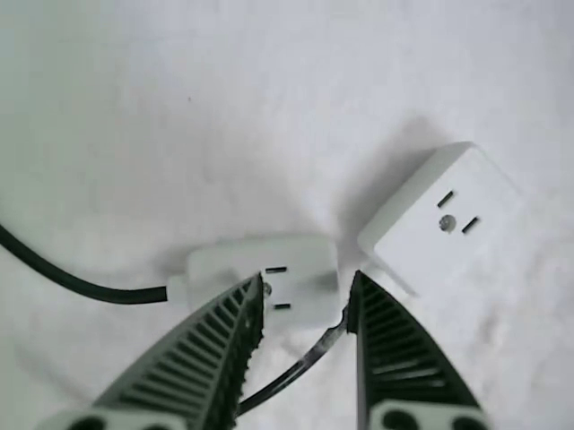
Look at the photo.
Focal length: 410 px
the depth at the cube socket at [444, 215], in cm?
12.6 centimetres
Find the depth of point [281, 92]. Measure in cm.
13.6 centimetres
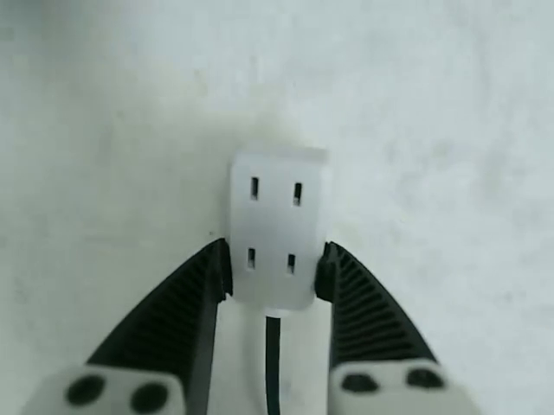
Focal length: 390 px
the depth at point [502, 366], in cm?
16.1 centimetres
Find the depth of point [61, 79]. Measure in cm.
16.6 centimetres
